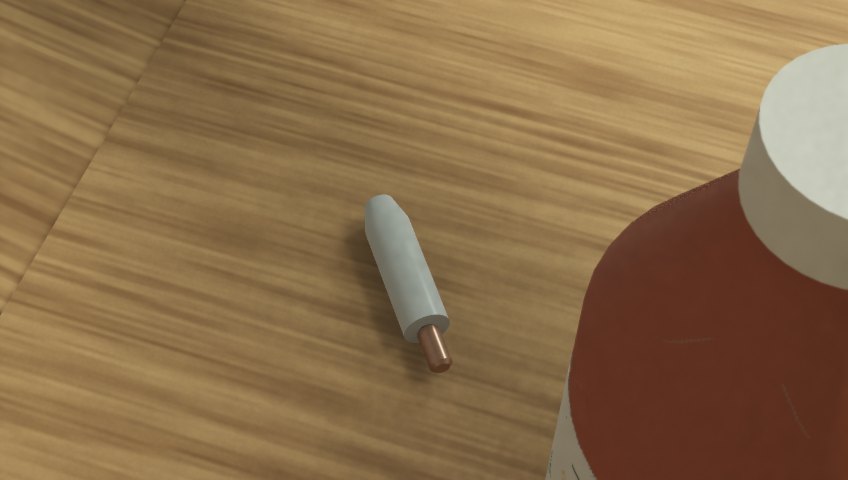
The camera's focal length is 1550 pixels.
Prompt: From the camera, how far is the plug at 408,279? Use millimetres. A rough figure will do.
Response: 358 mm or so.

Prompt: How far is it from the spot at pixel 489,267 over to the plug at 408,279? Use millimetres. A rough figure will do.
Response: I get 25 mm.

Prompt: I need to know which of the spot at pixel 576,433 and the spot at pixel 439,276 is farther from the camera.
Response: I'd go with the spot at pixel 439,276.

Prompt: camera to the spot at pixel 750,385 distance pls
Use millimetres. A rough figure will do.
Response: About 206 mm.

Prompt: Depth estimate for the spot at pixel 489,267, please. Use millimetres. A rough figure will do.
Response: It's 374 mm away.

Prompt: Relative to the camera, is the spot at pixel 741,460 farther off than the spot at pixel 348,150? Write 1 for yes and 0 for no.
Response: 0

